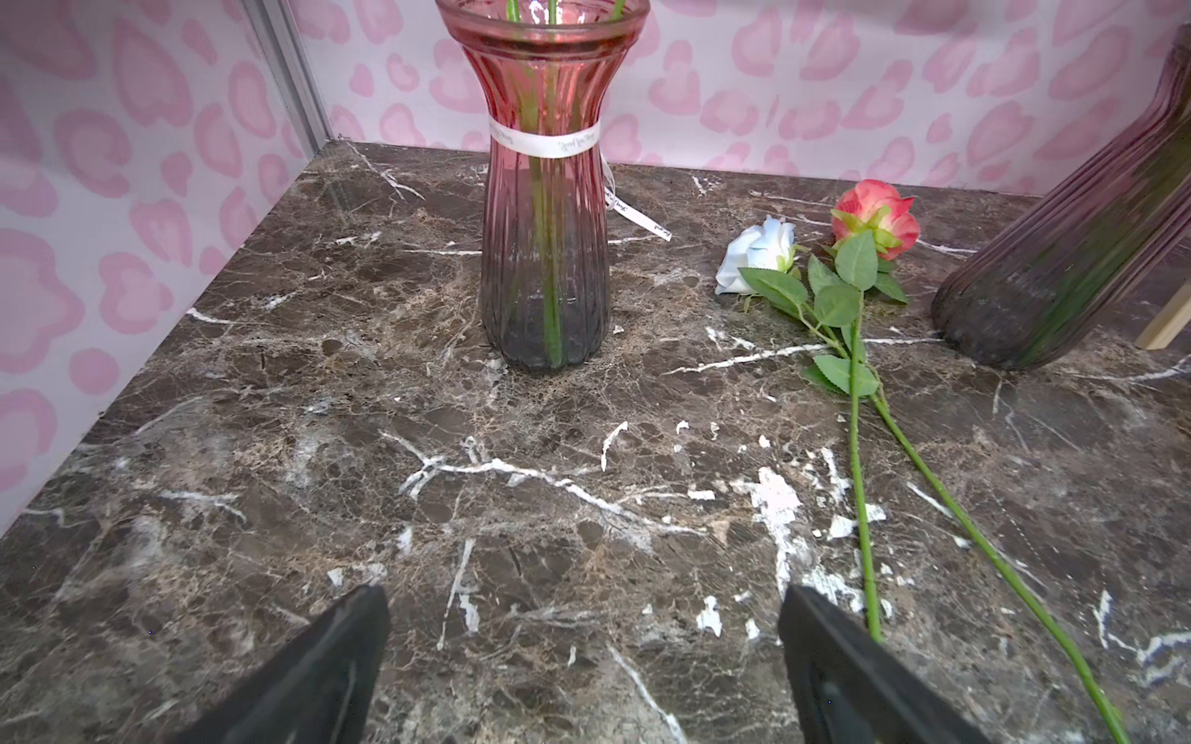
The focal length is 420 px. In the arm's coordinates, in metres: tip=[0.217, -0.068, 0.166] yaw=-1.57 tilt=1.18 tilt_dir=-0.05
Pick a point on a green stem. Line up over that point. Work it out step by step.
Green stem: pixel (1007, 571)
Going straight down, the gripper lands at: (547, 685)
Error right in the picture ≈ 0.278 m
Error up in the picture ≈ 0.053 m
Picture right, in the arm's axes = (cos(yaw), sin(yaw)) = (cos(-1.57), sin(-1.57)) = (0.001, -1.000)
Picture up, in the arm's axes = (-sin(yaw), cos(yaw)) = (1.000, 0.001)
Move = error right × picture right + error up × picture up = 0.278 × (0.001, -1.000) + 0.053 × (1.000, 0.001) = (0.053, -0.278) m
New position = tip + move = (0.217, -0.068) + (0.053, -0.278) = (0.270, -0.346) m
Distance to move = √(0.053² + (-0.278)²) = 0.283 m
Already lined up (within 0.02 m)? 0.283 ≥ 0.02, so no
